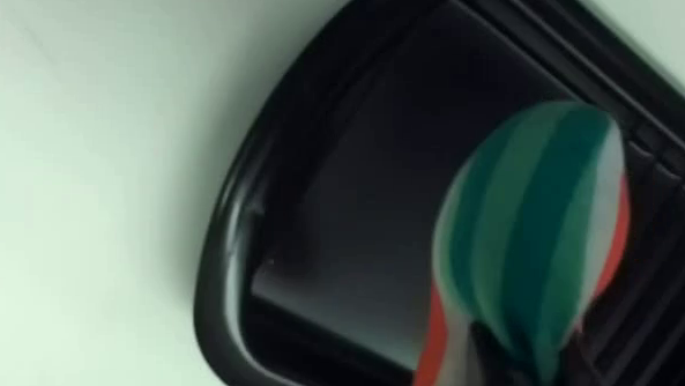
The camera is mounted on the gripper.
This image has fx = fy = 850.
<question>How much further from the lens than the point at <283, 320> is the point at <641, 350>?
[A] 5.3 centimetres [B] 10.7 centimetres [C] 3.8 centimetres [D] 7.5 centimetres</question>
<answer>D</answer>
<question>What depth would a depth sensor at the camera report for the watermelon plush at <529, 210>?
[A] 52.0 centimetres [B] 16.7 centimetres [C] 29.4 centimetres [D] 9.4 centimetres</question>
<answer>B</answer>
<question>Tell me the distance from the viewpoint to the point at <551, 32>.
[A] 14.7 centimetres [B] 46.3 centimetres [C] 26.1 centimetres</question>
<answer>C</answer>
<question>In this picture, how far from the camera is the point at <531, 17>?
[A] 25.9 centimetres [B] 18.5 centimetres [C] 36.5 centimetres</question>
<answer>A</answer>
